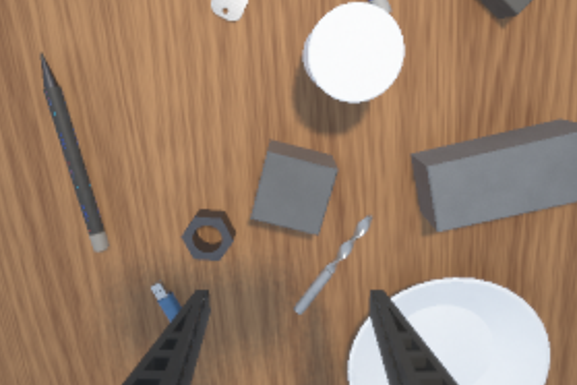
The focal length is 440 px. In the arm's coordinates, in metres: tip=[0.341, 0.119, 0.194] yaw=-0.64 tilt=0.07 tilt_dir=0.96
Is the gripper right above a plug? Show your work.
Plug: pixel (166, 299)
Spot straight below the gripper: (289, 189)
Error right in the picture ≈ -0.093 m
Error up in the picture ≈ -0.095 m
Picture right, in the arm's axes = (cos(yaw), sin(yaw)) = (cos(-0.64), sin(-0.64)) = (0.802, -0.597)
Picture up, in the arm's axes = (-sin(yaw), cos(yaw)) = (0.597, 0.802)
Move = error right * picture right + error up * picture up = -0.093 * (0.802, -0.597) + (-0.095) * (0.597, 0.802) = (-0.131, -0.021) m
Goal = tip + move = (0.341, 0.119) + (-0.131, -0.021) = (0.210, 0.098) m
Length of the move = sqrt((-0.131)^2 + (-0.021)^2) = 0.133 m
Lined up (within 0.02 m)? 0.133 >= 0.02, so no
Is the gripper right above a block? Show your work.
Block: pixel (294, 187)
Spot straight below the gripper: (289, 189)
Error right in the picture ≈ 0.003 m
Error up in the picture ≈ 0.001 m
Picture right, in the arm's axes = (cos(yaw), sin(yaw)) = (cos(-0.64), sin(-0.64)) = (0.802, -0.597)
Picture up, in the arm's axes = (-sin(yaw), cos(yaw)) = (0.597, 0.802)
Move = error right * picture right + error up * picture up = 0.003 * (0.802, -0.597) + 0.001 * (0.597, 0.802) = (0.003, -0.001) m
Goal = tip + move = (0.341, 0.119) + (0.003, -0.001) = (0.344, 0.118) m
Length of the move = sqrt(0.003^2 + (-0.001)^2) = 0.003 m
Lined up (within 0.02 m)? 0.003 < 0.02, so yes
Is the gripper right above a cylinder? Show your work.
Cylinder: pixel (354, 52)
Spot straight below the gripper: (289, 189)
Error right in the picture ≈ 0.031 m
Error up in the picture ≈ 0.079 m
Picture right, in the arm's axes = (cos(yaw), sin(yaw)) = (cos(-0.64), sin(-0.64)) = (0.802, -0.597)
Picture up, in the arm's axes = (-sin(yaw), cos(yaw)) = (0.597, 0.802)
Move = error right * picture right + error up * picture up = 0.031 * (0.802, -0.597) + 0.079 * (0.597, 0.802) = (0.072, 0.045) m
Goal = tip + move = (0.341, 0.119) + (0.072, 0.045) = (0.413, 0.164) m
Length of the move = sqrt(0.072^2 + 0.045^2) = 0.085 m
Lined up (within 0.02 m)? 0.085 >= 0.02, so no
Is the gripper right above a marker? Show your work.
Marker: pixel (73, 158)
Spot straight below the gripper: (289, 189)
Error right in the picture ≈ -0.148 m
Error up in the picture ≈ 0.013 m
Picture right, in the arm's axes = (cos(yaw), sin(yaw)) = (cos(-0.64), sin(-0.64)) = (0.802, -0.597)
Picture up, in the arm's axes = (-sin(yaw), cos(yaw)) = (0.597, 0.802)
Move = error right * picture right + error up * picture up = -0.148 * (0.802, -0.597) + 0.013 * (0.597, 0.802) = (-0.111, 0.099) m
Goal = tip + move = (0.341, 0.119) + (-0.111, 0.099) = (0.230, 0.218) m
Length of the move = sqrt((-0.111)^2 + 0.099^2) = 0.149 m
Lined up (within 0.02 m)? 0.149 >= 0.02, so no
